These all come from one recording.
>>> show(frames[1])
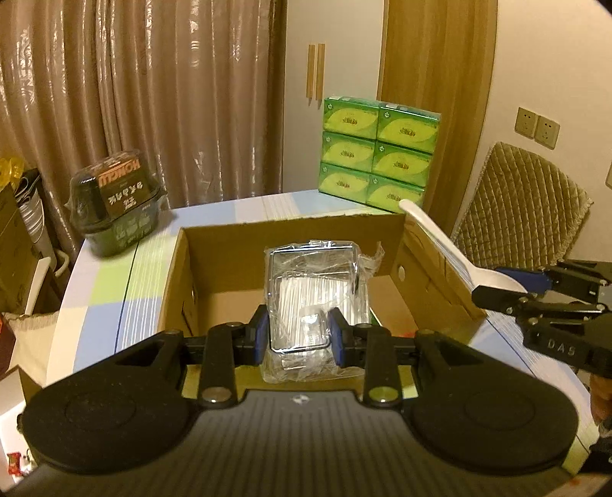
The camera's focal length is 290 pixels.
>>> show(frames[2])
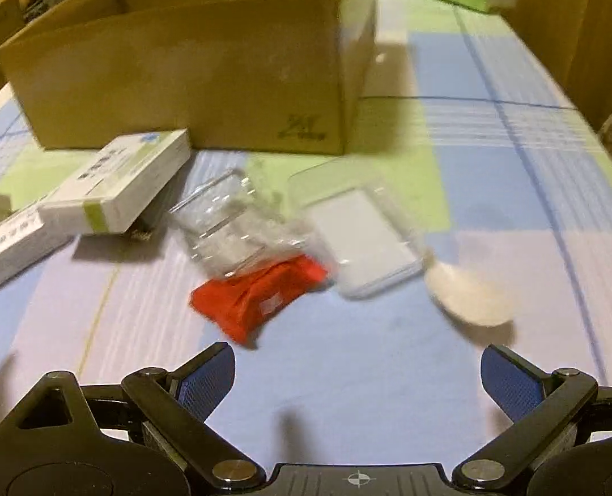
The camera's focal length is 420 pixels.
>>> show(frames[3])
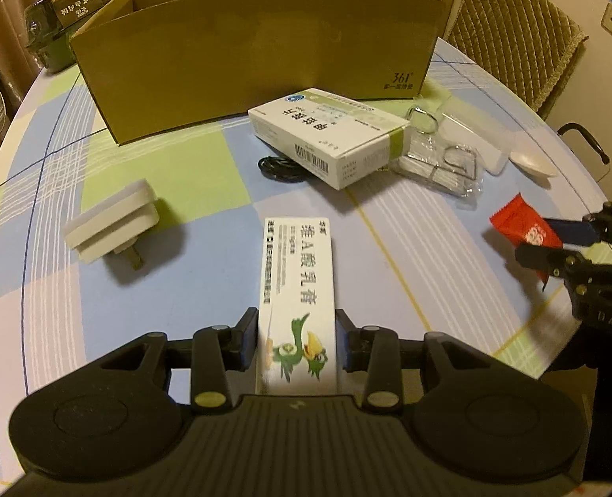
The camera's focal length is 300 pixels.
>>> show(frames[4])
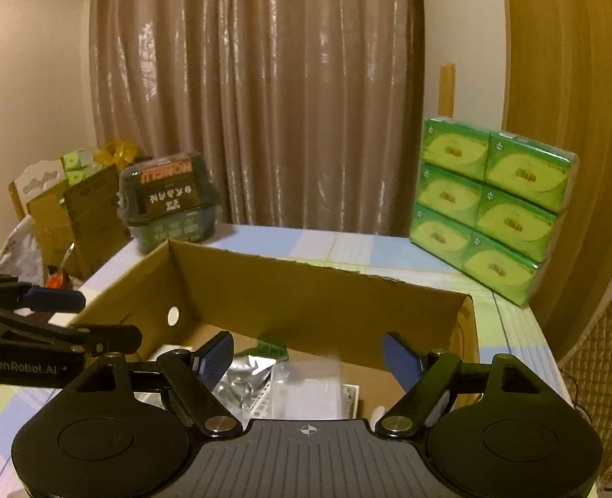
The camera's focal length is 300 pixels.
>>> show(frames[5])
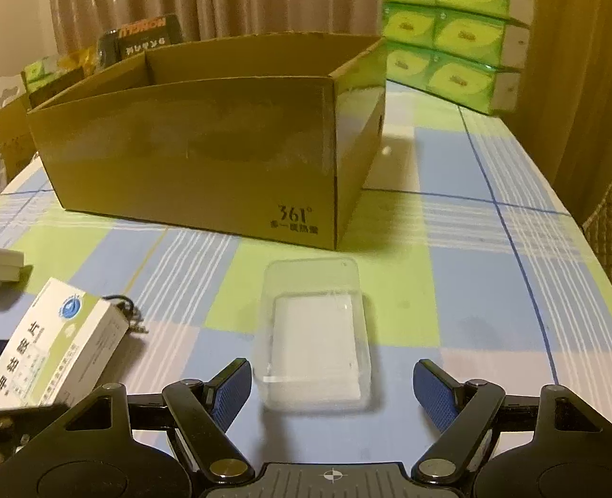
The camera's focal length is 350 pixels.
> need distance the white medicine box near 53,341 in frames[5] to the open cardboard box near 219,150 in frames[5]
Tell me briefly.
Around 16 cm.
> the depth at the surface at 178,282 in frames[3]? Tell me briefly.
Roughly 17 cm from the viewpoint.
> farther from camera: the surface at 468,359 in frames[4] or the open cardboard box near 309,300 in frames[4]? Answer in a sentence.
The open cardboard box near 309,300 in frames[4] sits farther back.
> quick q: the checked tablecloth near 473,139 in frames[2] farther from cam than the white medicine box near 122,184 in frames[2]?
yes
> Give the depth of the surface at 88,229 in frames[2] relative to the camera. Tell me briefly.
That's 23 cm.
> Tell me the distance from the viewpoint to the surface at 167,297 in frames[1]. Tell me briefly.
Roughly 25 cm.
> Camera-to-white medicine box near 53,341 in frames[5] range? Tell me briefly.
Around 17 cm.
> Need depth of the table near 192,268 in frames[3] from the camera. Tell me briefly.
About 18 cm.
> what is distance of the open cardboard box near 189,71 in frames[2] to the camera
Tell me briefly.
The depth is 27 cm.
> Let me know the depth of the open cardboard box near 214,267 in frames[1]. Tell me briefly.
About 38 cm from the camera.
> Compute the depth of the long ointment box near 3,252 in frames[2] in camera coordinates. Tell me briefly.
Depth: 24 cm.
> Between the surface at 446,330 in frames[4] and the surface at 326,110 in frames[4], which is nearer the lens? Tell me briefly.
The closer one is the surface at 446,330 in frames[4].
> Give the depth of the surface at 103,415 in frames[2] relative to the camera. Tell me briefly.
It's about 8 cm away.
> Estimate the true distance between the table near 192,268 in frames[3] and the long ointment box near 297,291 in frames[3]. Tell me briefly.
Around 8 cm, point to point.
